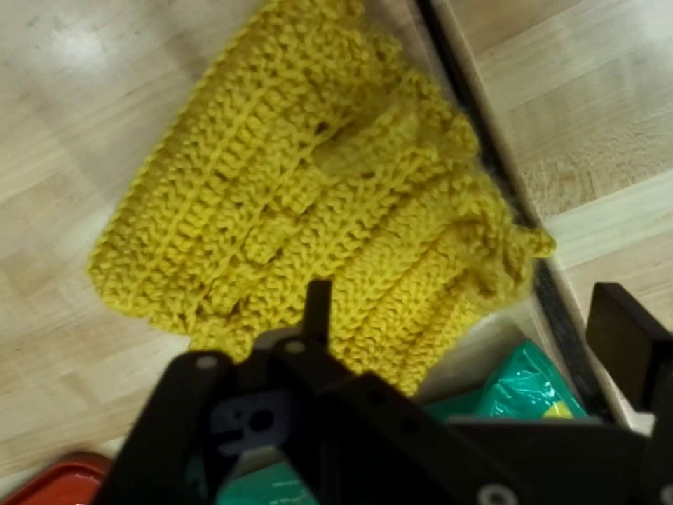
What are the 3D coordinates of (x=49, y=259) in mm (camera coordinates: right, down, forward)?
(-164, 4, 307)

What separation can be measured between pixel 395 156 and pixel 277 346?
112 millimetres

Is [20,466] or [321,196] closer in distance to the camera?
[321,196]

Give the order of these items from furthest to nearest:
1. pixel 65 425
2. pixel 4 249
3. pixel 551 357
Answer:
pixel 65 425
pixel 4 249
pixel 551 357

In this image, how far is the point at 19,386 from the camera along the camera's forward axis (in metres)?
0.352

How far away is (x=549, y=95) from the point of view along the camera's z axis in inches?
8.46

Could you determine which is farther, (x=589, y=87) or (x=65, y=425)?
(x=65, y=425)

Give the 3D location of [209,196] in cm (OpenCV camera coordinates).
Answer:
(-5.4, -2.4, 22.4)

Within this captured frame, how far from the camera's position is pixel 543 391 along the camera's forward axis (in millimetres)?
226

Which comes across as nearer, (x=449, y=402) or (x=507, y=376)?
(x=507, y=376)

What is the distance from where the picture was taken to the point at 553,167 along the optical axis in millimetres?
225

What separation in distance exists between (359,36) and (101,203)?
0.170 m

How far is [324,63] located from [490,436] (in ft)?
0.515

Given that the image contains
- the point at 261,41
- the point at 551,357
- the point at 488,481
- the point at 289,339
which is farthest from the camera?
the point at 551,357

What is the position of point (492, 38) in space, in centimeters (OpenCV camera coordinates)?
(6.6, -9.0, 21.3)

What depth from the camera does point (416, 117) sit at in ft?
0.670

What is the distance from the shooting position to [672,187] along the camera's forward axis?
0.708 ft

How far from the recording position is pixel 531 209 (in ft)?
0.766

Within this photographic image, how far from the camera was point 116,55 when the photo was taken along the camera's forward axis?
0.832 feet

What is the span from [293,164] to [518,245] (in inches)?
3.93

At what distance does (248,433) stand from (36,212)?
24.1 centimetres

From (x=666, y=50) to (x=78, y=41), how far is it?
263 millimetres

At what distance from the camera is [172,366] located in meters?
0.113
